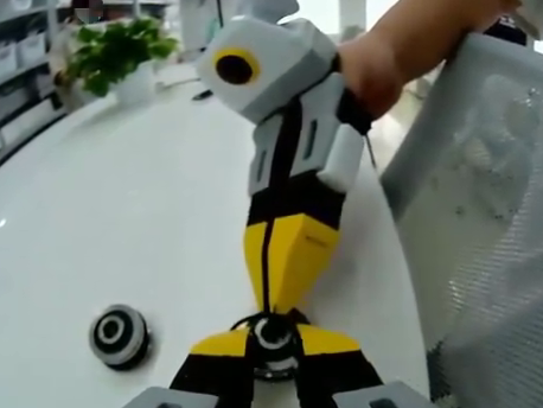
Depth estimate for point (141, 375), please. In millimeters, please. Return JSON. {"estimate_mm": 112}
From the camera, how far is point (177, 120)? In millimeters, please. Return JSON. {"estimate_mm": 459}
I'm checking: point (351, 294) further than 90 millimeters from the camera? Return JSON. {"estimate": true}
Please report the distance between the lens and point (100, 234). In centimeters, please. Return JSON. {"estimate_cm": 21.3}
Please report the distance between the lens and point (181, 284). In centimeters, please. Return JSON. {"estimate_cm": 16.8}
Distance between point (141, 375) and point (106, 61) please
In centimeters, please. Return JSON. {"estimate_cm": 76.1}
